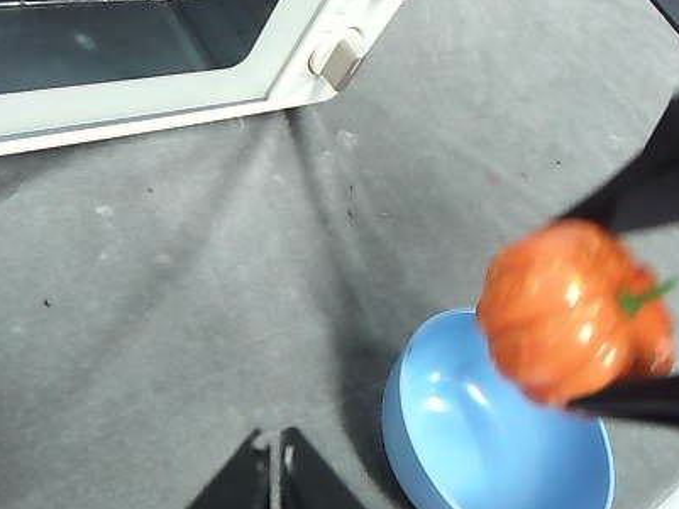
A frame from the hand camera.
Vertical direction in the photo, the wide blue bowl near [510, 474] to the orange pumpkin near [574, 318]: up.
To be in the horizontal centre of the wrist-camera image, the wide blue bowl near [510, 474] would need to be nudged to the left.
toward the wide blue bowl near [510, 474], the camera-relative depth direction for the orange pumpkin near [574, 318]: farther
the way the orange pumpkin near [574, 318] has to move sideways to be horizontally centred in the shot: left.
